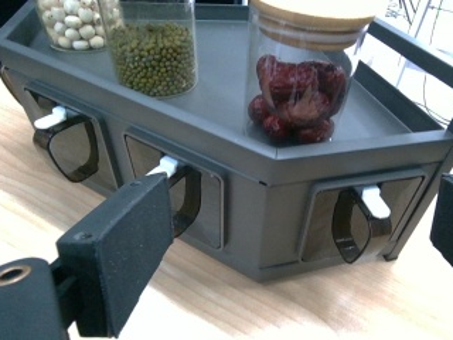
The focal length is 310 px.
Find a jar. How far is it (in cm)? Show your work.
Position in the image: (150, 24)
Opposite edges: (109, 50), (194, 45)
Span in pixels = √((194 − 109)² + (50 − 45)²) = 85 px
Physical span ≈ 5.5 cm
Distance = focal length × physical span / span in pixels = 310 × 5.5 / 85 = 20.1 cm
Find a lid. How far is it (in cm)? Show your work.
Position in the image: (313, 24)
Opposite edges: (259, 25), (367, 25)
Span in pixels = 367 − 259 = 108 px
Physical span ≈ 5.0 cm
Distance = focal length × physical span / span in pixels = 310 × 5.0 / 108 = 14.4 cm
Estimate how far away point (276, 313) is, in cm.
21.1
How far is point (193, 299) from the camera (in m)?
0.213
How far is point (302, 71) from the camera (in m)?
0.152
